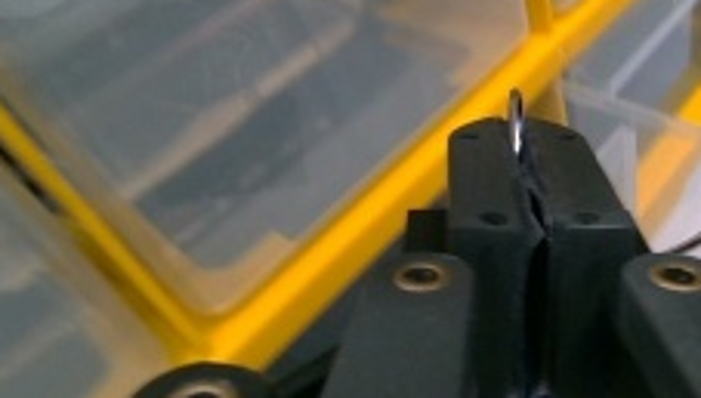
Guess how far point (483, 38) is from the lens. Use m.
It's about 0.168 m away.
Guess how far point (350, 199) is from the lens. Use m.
It's about 0.156 m away.
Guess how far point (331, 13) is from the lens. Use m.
It's about 0.135 m away.
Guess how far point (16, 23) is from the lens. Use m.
It's about 0.095 m away.
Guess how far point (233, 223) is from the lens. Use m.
It's about 0.137 m away.
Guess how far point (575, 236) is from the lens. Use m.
It's about 0.080 m away.
